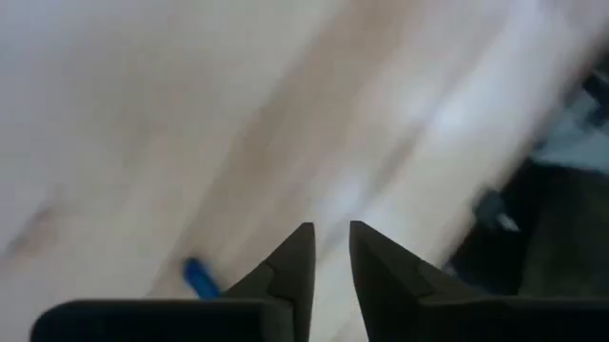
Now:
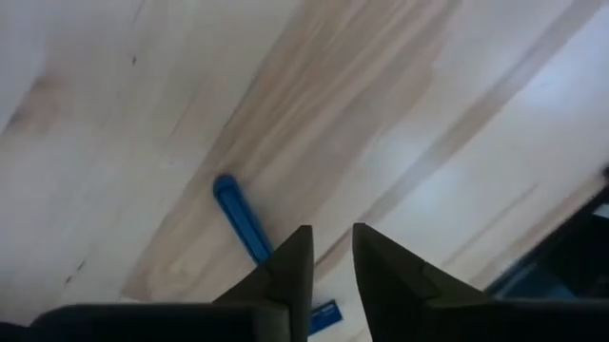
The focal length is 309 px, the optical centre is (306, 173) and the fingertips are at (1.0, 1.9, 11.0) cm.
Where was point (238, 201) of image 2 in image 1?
[204, 278]
